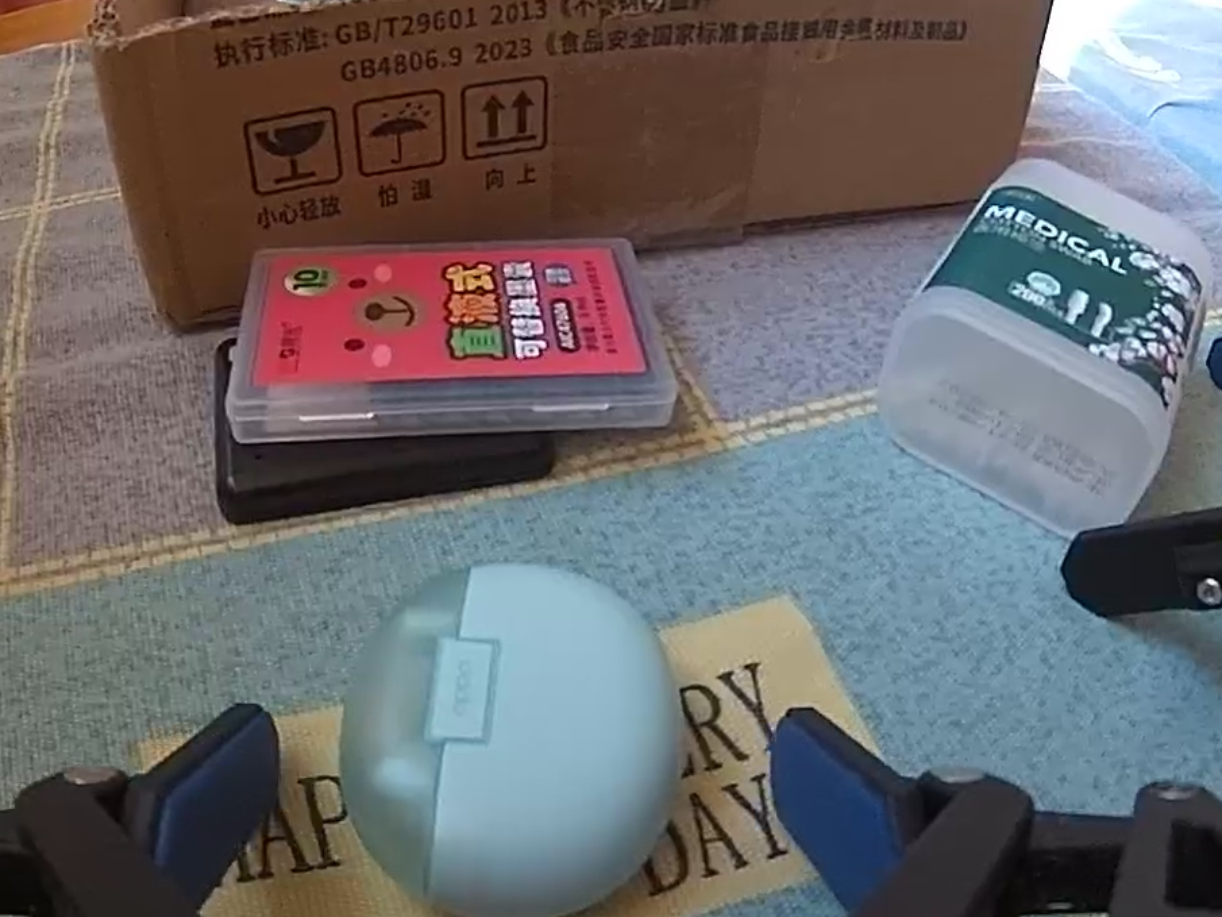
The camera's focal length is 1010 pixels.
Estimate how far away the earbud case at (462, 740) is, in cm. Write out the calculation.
Actual size ≈ 5.0 cm
Endpoints: (341, 733), (684, 755)
Apparent size = √((684 - 341)² + (755 - 733)²) = 344 px
Depth = focal length · actual size / apparent size = 1010 · 5.0 / 344 = 14.7 cm
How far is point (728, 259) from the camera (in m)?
0.26
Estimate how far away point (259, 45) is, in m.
0.19
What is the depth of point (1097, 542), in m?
0.17
